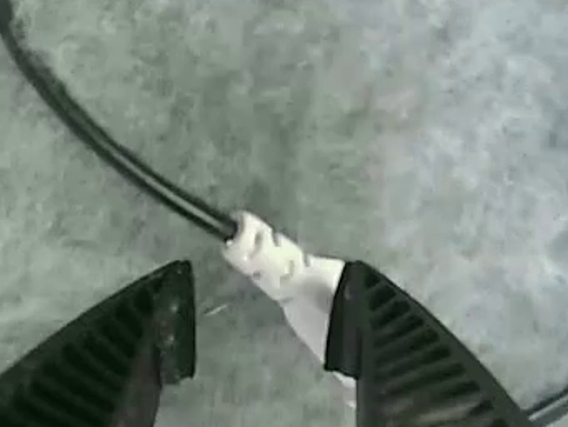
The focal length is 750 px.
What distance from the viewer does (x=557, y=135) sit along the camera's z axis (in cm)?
14.6

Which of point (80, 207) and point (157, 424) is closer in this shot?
point (80, 207)

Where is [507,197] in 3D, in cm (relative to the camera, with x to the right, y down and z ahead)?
(4.4, -0.3, 15.1)

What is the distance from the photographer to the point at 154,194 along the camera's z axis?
12.3cm

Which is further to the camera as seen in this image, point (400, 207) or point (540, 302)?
point (540, 302)

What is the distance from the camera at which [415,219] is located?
0.15 meters

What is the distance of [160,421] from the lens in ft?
0.52

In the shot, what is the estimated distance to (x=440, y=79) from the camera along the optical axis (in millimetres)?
131

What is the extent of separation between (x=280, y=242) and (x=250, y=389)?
0.04 m

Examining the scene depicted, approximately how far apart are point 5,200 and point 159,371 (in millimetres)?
36

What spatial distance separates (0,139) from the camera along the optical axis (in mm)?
112

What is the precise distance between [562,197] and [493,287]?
0.02 metres

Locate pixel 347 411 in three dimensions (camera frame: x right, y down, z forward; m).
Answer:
(0.014, 0.044, 0.174)

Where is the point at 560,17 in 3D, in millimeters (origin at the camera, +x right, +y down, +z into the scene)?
(48, -34, 131)

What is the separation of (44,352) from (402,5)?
75 mm

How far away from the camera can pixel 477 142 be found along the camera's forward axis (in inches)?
5.55

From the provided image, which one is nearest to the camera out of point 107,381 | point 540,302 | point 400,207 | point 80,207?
point 107,381

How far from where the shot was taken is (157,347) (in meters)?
0.11

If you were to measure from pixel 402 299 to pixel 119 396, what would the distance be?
4.3 cm

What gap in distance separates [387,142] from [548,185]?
0.04 m

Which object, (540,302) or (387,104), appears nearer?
(387,104)

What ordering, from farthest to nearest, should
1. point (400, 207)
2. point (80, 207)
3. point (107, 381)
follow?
point (400, 207), point (80, 207), point (107, 381)

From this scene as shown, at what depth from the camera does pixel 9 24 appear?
10.3 centimetres
